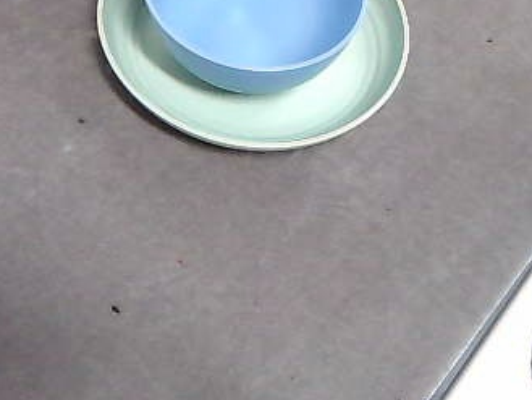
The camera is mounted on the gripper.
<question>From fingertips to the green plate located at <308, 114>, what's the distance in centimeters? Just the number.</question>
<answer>34.3</answer>
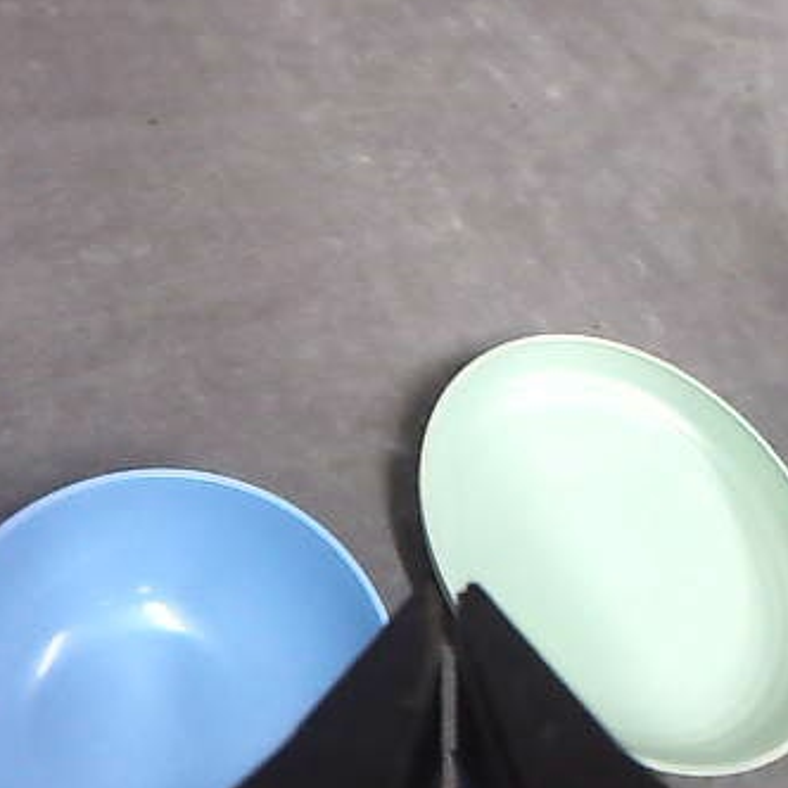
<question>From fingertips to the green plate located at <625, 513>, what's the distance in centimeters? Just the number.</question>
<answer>36.3</answer>
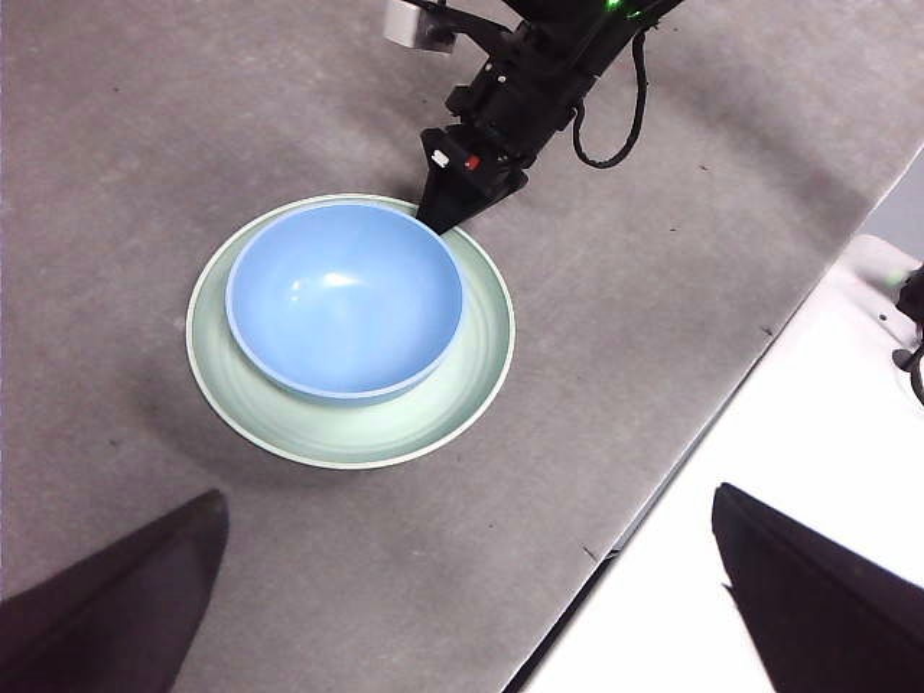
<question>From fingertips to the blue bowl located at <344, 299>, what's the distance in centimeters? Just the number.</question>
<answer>33.5</answer>
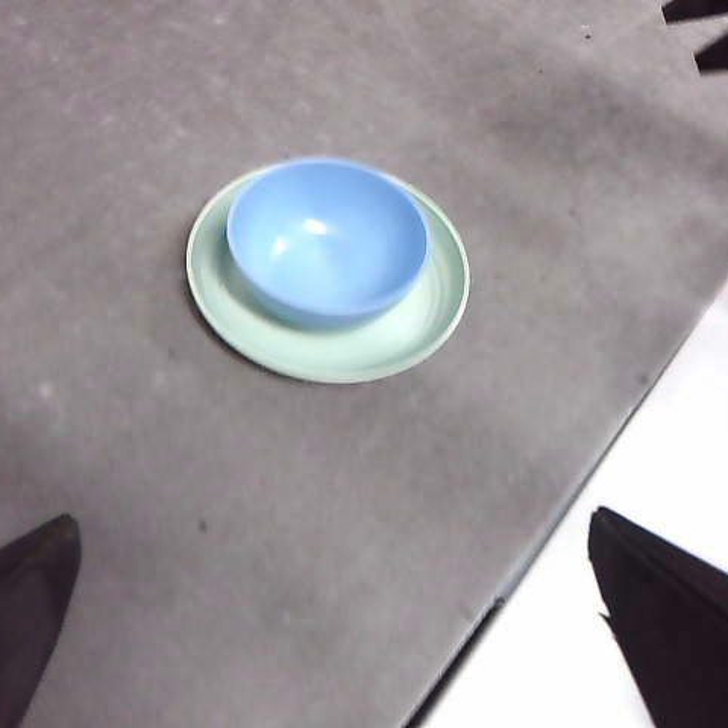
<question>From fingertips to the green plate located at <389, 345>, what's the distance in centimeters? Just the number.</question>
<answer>35.7</answer>
